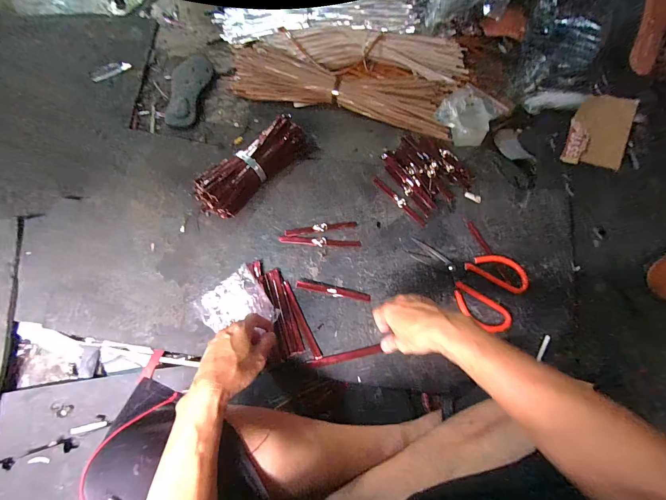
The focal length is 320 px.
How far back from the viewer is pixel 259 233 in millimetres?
627

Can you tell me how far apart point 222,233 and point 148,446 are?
386 millimetres

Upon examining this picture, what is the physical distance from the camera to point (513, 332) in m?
0.57

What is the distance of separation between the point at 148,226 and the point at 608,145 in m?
0.97

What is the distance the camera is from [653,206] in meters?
0.70

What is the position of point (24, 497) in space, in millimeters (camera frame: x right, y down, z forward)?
(-457, 366, 470)

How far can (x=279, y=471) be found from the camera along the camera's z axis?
0.37 m

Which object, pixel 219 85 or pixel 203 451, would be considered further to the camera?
pixel 219 85

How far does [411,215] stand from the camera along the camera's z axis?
2.084ft

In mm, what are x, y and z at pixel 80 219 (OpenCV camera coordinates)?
(-498, -60, 627)

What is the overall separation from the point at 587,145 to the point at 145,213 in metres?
0.94

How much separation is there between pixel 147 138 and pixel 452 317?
2.458 feet

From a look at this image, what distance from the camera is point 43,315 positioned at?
569 mm

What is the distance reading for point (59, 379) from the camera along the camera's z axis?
55.9 centimetres

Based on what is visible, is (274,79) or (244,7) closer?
(274,79)

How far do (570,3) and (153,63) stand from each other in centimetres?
100.1

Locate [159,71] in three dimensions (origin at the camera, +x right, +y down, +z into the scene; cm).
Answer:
(-44.1, -45.6, 80.8)

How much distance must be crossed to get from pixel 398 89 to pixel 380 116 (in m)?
0.07

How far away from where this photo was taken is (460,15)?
0.79 meters

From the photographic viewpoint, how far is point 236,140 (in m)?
0.72

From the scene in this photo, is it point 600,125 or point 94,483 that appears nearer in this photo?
point 94,483

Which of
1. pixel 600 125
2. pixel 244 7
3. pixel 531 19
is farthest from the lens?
pixel 244 7

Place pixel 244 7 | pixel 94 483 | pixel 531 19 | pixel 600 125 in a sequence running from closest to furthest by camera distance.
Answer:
pixel 94 483, pixel 600 125, pixel 531 19, pixel 244 7
